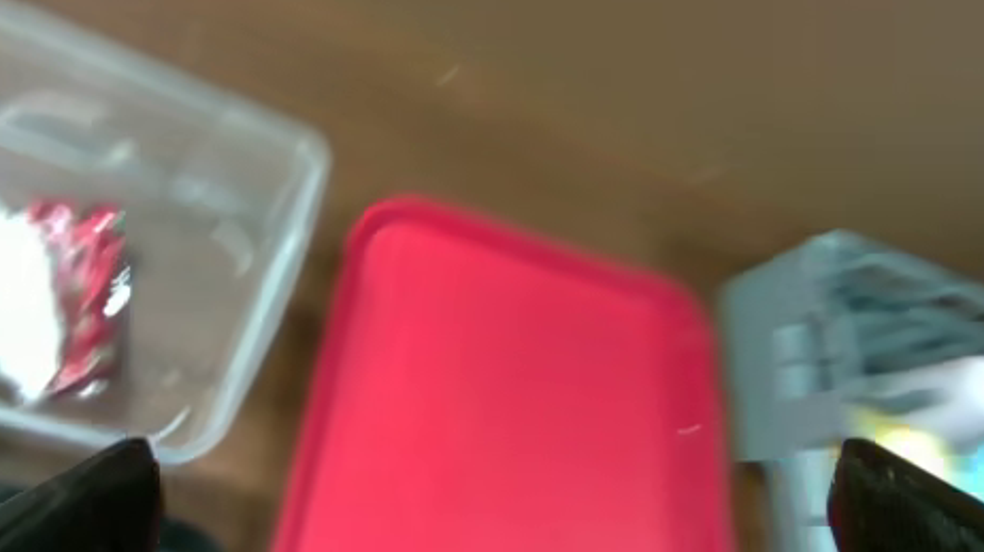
Query: How far left or right should I steer the arm to line up with the red wrapper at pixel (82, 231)?
Result: Left: 9.1 in
Query: Compute the distance along the gripper's forward axis from the finger tips to the red wrapper.
Result: 10.5 in
